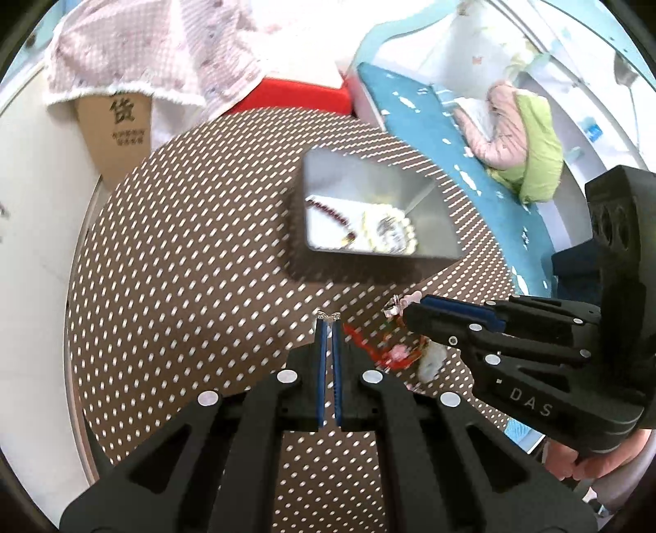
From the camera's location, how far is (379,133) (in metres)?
0.327

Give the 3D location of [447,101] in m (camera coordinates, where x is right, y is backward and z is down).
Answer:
(0.688, -1.097, -0.948)

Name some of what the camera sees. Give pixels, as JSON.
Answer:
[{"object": "small silver ornament", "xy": [328, 315]}]

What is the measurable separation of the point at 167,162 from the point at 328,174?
0.537 ft

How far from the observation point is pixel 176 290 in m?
0.166

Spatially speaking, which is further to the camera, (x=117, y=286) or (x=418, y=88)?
(x=418, y=88)

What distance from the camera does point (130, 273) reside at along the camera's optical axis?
0.155 m

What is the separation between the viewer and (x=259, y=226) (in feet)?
0.684

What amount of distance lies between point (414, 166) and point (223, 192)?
25.4cm

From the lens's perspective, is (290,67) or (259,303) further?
(290,67)

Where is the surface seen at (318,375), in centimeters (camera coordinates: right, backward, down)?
(-0.3, -8.3, 3.8)

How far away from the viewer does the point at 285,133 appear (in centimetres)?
26.4

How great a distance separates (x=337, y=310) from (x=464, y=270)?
0.176m

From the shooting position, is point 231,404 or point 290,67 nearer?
point 231,404

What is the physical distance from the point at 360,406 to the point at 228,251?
0.161 meters

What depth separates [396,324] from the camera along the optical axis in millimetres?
215

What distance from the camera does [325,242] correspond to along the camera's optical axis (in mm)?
223

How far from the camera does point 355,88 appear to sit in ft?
3.319
